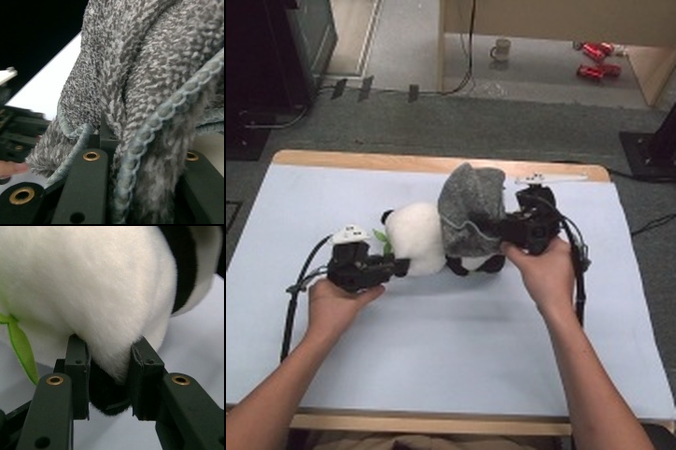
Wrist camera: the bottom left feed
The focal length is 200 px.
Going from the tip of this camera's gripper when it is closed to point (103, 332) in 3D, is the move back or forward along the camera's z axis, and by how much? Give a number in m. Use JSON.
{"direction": "back", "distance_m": 0.027}

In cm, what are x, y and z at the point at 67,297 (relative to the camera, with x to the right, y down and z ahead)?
(-1.9, -1.7, 8.4)

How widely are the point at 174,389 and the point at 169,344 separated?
0.187 metres

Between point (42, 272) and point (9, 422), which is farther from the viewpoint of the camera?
point (42, 272)

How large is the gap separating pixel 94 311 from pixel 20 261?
3.8 centimetres

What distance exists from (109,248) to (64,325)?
0.129 ft

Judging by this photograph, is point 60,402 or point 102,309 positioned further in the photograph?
point 102,309

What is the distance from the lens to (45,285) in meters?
0.084

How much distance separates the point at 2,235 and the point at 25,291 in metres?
0.024

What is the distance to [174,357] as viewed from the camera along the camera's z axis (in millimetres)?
237

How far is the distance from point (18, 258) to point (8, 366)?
0.094 metres

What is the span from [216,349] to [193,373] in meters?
0.075

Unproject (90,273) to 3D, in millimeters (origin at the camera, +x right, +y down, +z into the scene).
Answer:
(-9, -26, 80)

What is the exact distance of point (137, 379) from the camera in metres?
0.080

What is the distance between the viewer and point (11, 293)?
9.1 centimetres

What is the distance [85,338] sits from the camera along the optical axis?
92 millimetres

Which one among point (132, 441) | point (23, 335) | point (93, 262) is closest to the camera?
point (93, 262)

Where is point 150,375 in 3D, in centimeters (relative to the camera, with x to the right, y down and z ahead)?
(1.4, 1.4, 7.8)

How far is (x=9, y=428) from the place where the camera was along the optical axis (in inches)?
2.31

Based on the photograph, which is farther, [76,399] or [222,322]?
[222,322]

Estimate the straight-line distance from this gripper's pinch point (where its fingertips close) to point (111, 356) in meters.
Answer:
0.023

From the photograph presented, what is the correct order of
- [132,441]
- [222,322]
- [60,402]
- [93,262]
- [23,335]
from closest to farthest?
[60,402]
[93,262]
[23,335]
[132,441]
[222,322]

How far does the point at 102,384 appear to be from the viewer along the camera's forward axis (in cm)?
9.5

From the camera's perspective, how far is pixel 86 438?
14.1cm

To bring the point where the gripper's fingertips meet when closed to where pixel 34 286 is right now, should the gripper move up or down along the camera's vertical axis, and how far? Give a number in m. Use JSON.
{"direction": "up", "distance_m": 0.030}

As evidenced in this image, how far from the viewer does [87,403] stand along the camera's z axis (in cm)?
8.1

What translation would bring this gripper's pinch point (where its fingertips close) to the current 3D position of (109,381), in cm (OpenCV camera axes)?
(0.3, 1.3, -1.8)
